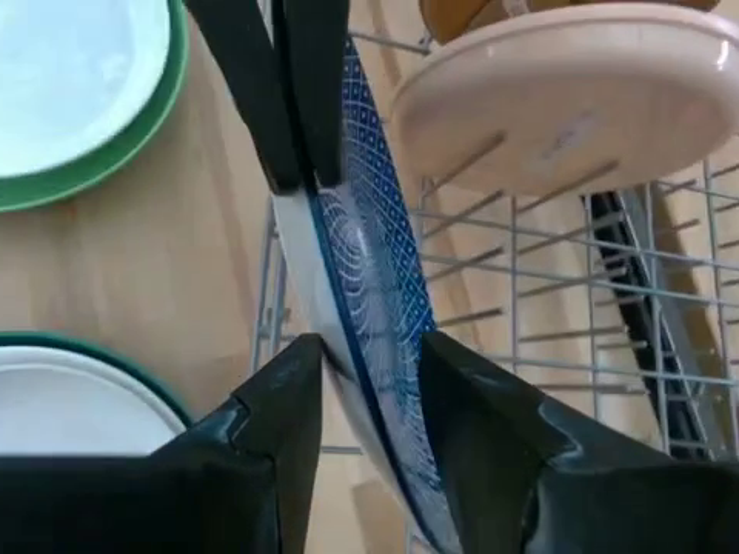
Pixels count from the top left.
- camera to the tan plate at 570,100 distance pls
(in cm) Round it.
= 23
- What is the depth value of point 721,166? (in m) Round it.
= 0.53
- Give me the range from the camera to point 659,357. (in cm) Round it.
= 43
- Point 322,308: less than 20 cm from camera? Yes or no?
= yes
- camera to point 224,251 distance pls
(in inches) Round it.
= 14
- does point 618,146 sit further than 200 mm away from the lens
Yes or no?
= yes
